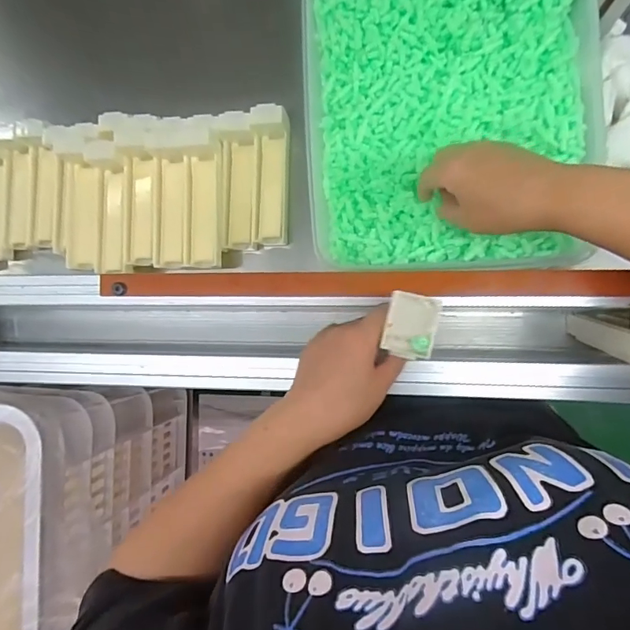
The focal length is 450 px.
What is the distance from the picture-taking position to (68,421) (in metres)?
0.449

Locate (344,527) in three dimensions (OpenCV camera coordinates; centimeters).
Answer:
(1.6, 11.4, 24.0)

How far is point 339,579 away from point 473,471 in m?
0.094

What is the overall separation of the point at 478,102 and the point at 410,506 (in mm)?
365

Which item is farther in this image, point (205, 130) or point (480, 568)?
point (205, 130)

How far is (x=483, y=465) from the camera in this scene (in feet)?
0.832

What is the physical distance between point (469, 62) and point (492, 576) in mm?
423

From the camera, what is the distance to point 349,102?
1.446 feet

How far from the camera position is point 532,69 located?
1.310ft

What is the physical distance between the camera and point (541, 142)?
395 mm

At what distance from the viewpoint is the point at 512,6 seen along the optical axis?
1.340 feet

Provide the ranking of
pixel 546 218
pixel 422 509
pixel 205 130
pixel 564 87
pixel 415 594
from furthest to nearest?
pixel 205 130 > pixel 564 87 > pixel 546 218 > pixel 422 509 > pixel 415 594

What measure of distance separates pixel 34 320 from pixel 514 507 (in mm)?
580

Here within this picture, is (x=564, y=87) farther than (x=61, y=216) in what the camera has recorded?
No

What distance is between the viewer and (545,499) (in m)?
0.221

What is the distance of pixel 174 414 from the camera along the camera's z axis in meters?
0.699

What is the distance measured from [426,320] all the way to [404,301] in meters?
0.021

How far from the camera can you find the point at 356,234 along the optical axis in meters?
0.436

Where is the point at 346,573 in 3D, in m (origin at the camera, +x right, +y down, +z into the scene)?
(0.015, 0.125, 0.216)

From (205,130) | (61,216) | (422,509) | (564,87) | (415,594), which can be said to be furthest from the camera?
(61,216)

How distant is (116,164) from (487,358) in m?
0.458

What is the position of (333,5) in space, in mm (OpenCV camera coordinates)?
(17, -289, 418)

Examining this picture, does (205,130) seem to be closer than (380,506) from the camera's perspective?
No
